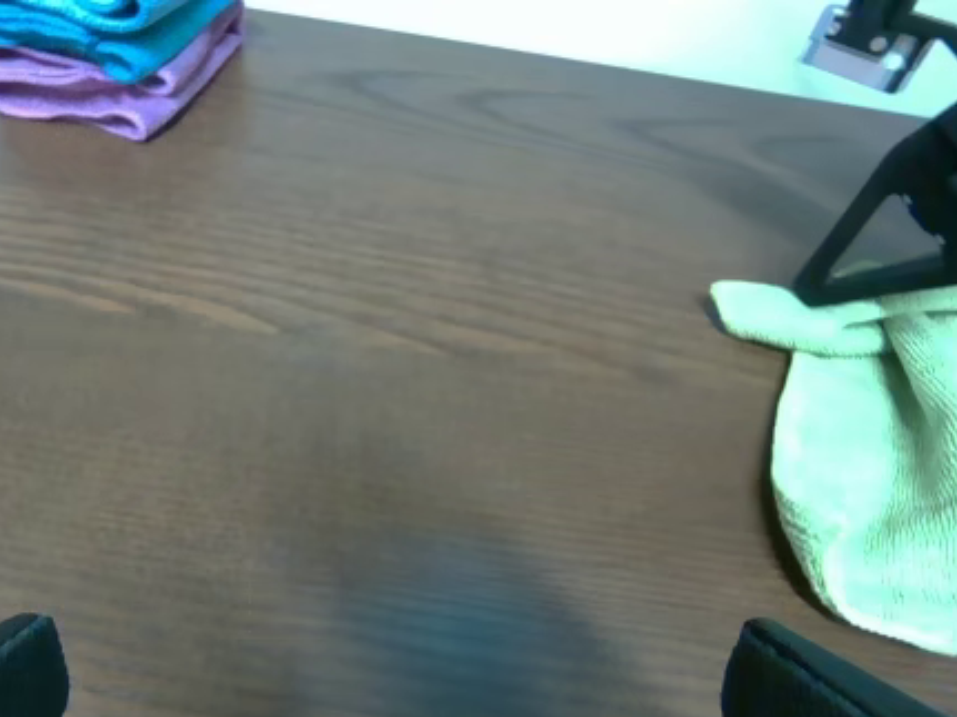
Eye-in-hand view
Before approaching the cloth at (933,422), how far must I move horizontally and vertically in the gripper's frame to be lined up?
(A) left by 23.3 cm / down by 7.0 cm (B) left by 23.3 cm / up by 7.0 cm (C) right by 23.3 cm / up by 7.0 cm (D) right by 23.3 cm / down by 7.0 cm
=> (D) right by 23.3 cm / down by 7.0 cm
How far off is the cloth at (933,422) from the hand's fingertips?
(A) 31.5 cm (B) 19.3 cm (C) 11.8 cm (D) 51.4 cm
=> (A) 31.5 cm
